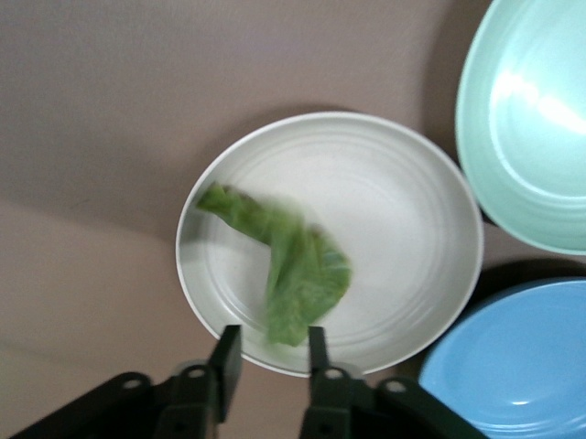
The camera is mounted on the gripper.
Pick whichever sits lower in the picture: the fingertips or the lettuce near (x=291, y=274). The fingertips are lower in the picture.
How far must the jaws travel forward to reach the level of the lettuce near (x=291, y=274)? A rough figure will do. That'd be 7 cm.
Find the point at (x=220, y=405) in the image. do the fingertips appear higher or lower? In the image, the fingertips appear higher than the point at (x=220, y=405).
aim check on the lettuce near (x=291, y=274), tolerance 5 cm Yes
